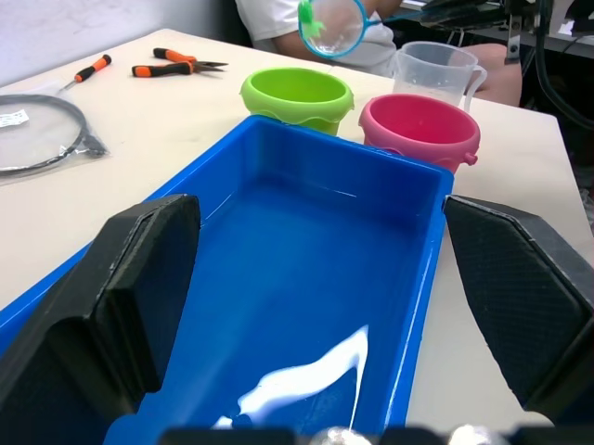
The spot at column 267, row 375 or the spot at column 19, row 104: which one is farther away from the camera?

Between the spot at column 267, row 375 and the spot at column 19, row 104, the greater distance from the camera belongs to the spot at column 19, row 104.

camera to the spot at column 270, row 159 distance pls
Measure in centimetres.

In this image, the depth of the spot at column 270, row 159 is roughly 34.5 centimeters.

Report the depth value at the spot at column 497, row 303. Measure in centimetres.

The spot at column 497, row 303 sits 7.4 centimeters from the camera.

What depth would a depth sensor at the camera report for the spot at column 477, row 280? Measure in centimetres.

The distance between the lens and the spot at column 477, row 280 is 8.1 centimeters.

